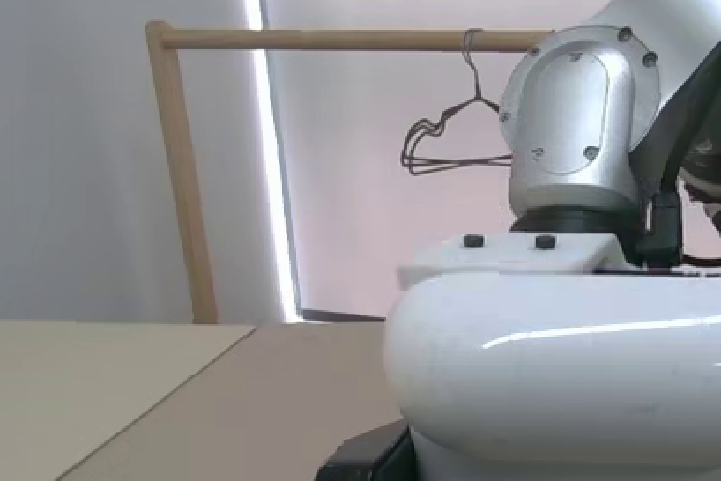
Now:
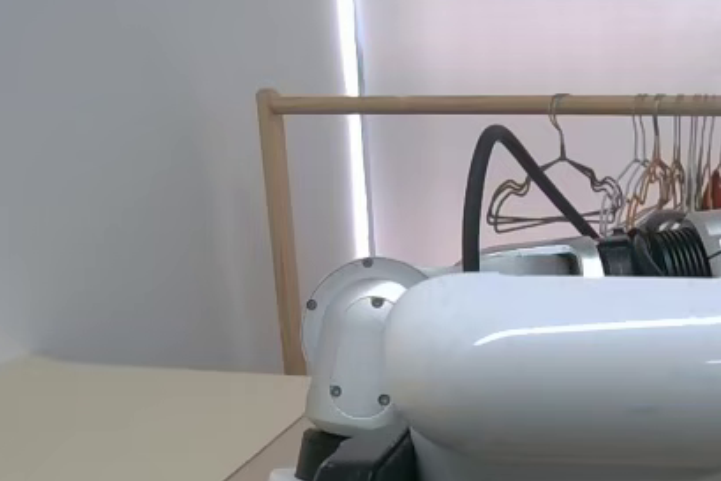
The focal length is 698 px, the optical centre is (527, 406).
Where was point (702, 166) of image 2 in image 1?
hidden
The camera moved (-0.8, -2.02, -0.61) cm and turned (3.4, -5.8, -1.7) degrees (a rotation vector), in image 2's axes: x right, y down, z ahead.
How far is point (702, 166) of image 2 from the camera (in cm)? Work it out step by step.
In image 1: hidden, so can't triangulate
Estimated depth ~ 111.9 cm
